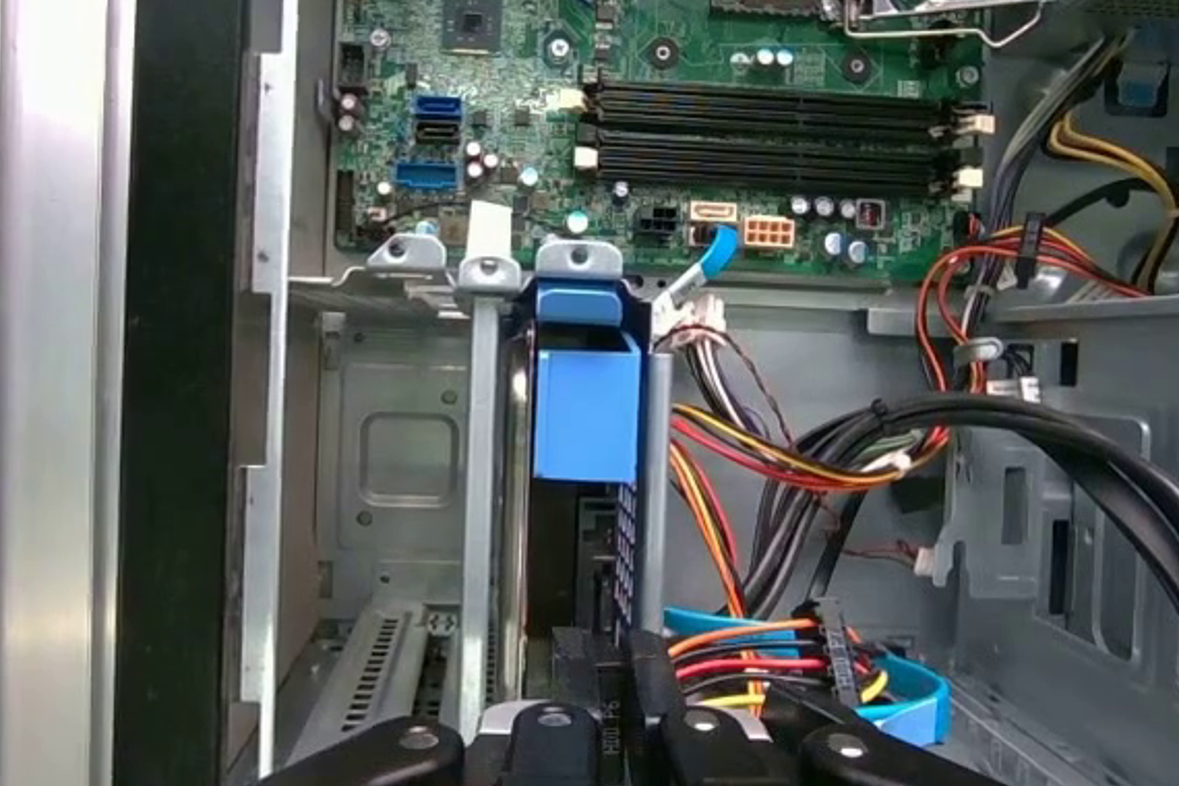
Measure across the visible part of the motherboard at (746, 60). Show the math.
Real size ≈ 25.0 cm
Edge pixels: (337, 51), (980, 66)
Apparent size = sqrt((980 - 337)^2 + (66 - 51)^2) = 643 px
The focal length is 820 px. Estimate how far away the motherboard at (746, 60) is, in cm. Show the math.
Depth = focal length * real size / apparent size = 820 * 25.0 / 643 = 31.9 cm
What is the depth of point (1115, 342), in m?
0.250
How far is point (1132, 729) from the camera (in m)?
0.238
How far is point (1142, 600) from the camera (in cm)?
23.3
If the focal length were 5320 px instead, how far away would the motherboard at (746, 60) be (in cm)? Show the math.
Depth = focal length * real size / apparent size = 5320 * 25.0 / 643 = 206.8 cm
